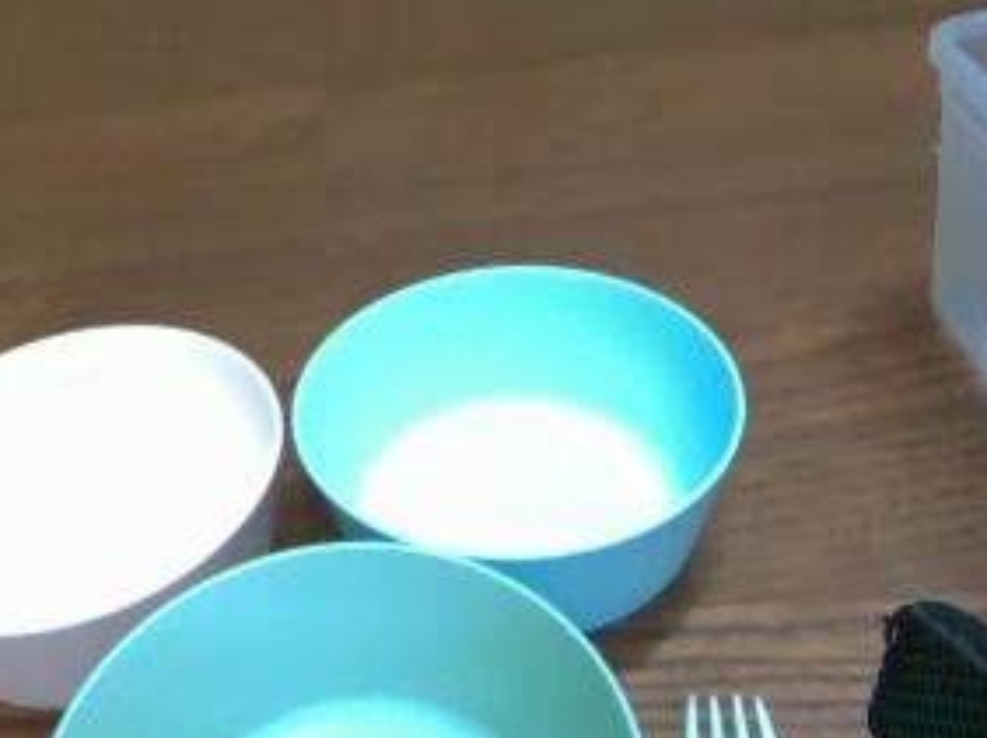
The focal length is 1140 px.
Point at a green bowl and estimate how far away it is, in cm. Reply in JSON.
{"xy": [351, 708], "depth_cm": 27.3}
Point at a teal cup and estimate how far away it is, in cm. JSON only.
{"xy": [523, 396], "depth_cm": 37.0}
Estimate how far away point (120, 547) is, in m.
0.34
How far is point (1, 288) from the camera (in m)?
0.48
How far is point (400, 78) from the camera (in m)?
0.61
